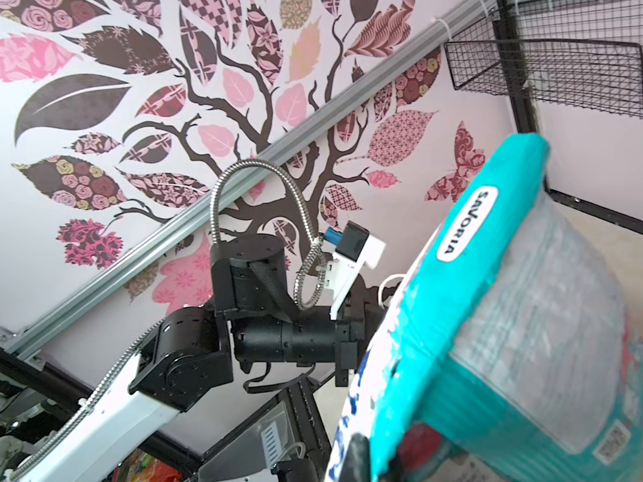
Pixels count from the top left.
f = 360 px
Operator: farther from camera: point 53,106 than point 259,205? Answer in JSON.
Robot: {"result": false}
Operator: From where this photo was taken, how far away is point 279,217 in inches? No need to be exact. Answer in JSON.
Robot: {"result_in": 28}
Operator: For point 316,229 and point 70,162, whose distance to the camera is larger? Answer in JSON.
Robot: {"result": "point 316,229"}
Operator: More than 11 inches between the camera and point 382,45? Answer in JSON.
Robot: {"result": true}
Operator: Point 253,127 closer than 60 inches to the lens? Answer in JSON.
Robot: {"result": true}
